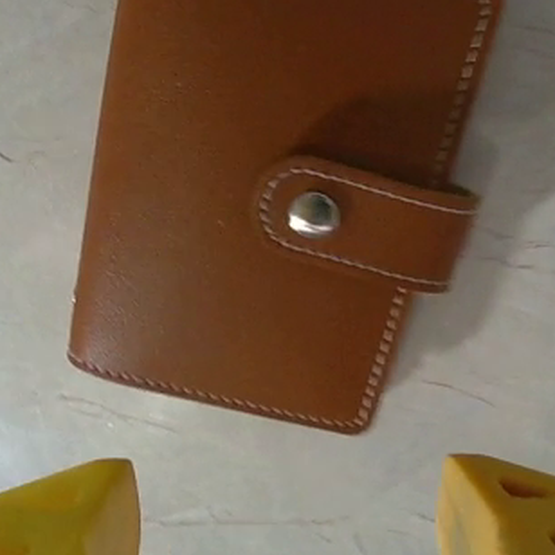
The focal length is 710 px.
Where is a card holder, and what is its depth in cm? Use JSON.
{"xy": [247, 119], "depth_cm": 14.4}
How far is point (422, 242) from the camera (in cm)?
14.5
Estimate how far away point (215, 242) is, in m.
0.153
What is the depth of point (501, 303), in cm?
16.4
